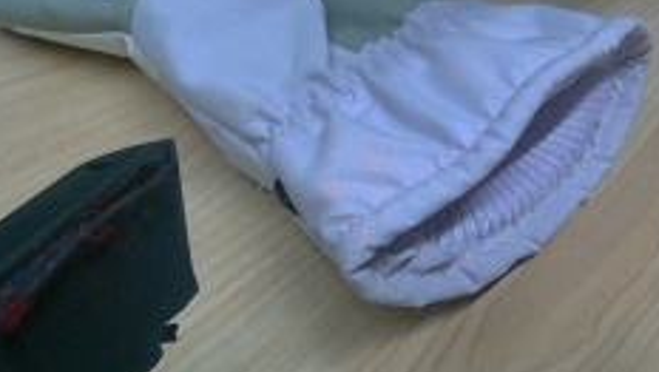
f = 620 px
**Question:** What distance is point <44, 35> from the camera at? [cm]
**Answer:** About 24.7 cm

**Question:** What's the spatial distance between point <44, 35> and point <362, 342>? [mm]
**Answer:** About 178 mm

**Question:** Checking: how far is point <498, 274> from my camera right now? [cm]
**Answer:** About 14.7 cm

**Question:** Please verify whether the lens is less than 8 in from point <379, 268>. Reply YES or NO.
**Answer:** YES

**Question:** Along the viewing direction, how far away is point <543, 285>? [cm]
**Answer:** About 14.7 cm

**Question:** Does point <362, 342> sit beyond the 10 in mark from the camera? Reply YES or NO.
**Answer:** NO

